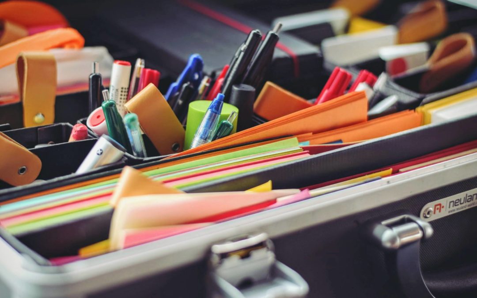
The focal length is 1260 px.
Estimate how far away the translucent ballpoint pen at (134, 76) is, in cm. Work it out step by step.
Opposite edges: (140, 58), (129, 100)
Real span parallel to the image plane ≈ 4.1 cm
Apparent span = √((140 − 129)² + (100 − 58)²) = 43 px
Distance = focal length × real span ÷ apparent span = 1260 × 4.1 ÷ 43 = 120.1 cm
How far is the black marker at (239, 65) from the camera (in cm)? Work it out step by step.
Opposite edges: (259, 30), (224, 100)
Real span parallel to the image plane ≈ 7.3 cm
Apparent span = √((259 − 224)² + (100 − 30)²) = 78 px
Distance = focal length × real span ÷ apparent span = 1260 × 7.3 ÷ 78 = 117.9 cm
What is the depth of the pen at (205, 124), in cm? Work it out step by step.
Opposite edges: (221, 93), (197, 146)
Real span parallel to the image plane ≈ 5.2 cm
Apparent span = √((221 − 197)² + (146 − 93)²) = 58 px
Distance = focal length × real span ÷ apparent span = 1260 × 5.2 ÷ 58 = 113.0 cm
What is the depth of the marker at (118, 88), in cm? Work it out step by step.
Opposite edges: (127, 61), (121, 114)
Real span parallel to the image plane ≈ 5.0 cm
Apparent span = √((127 − 121)² + (114 − 61)²) = 53 px
Distance = focal length × real span ÷ apparent span = 1260 × 5.0 ÷ 53 = 118.9 cm
